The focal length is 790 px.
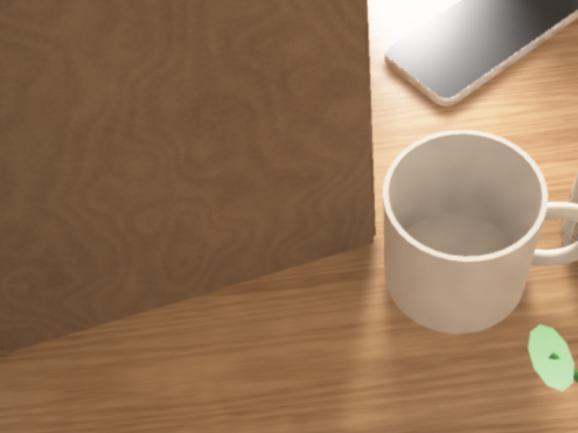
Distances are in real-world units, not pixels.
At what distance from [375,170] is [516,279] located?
0.150m

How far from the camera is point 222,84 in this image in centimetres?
38.2

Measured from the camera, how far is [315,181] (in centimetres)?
46.2

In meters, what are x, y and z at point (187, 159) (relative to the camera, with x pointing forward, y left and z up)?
(0.417, 0.053, 0.030)

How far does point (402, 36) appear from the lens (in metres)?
0.641

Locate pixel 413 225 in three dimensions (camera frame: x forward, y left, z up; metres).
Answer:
(0.532, -0.084, -0.006)

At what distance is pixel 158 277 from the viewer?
0.495m

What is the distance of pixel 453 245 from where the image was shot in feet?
1.706

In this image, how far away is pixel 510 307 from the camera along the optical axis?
1.588ft

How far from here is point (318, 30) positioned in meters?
0.371

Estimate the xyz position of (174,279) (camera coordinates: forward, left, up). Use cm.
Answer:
(50.2, 7.2, -4.0)

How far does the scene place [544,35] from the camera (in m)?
0.614

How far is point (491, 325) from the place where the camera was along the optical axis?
0.486 meters
